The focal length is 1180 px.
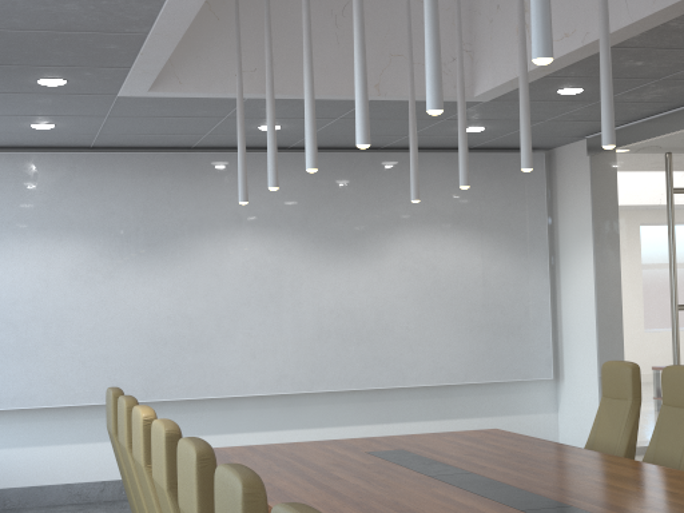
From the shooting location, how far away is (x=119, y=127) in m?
10.5

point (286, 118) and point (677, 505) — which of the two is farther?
point (286, 118)

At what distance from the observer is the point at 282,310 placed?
476 inches

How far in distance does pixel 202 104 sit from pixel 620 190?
174 inches

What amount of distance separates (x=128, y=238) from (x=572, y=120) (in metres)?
4.43

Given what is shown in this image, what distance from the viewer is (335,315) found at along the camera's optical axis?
12.2 meters

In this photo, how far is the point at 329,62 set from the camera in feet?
30.2

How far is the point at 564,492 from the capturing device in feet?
19.2

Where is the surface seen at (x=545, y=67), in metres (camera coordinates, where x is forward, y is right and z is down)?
(8.41, 1.44, -1.34)

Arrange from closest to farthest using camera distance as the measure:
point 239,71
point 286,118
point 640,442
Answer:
point 239,71 < point 286,118 < point 640,442

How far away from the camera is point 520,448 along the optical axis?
764cm

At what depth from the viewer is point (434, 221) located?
12.6m

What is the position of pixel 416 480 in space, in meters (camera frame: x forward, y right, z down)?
(6.42, 0.40, 1.22)

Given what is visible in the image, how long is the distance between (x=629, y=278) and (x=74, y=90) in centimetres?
568

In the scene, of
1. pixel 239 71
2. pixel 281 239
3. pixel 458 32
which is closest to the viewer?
pixel 458 32

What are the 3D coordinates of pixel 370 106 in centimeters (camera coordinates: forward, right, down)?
(986, 24, -125)

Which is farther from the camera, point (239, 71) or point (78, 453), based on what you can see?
point (78, 453)

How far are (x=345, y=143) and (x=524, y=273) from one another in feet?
8.09

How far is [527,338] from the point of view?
1281 centimetres

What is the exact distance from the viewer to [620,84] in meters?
9.28

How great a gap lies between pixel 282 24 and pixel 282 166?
10.3 ft

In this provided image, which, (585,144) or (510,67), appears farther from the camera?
(585,144)

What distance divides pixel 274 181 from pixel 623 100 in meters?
3.77
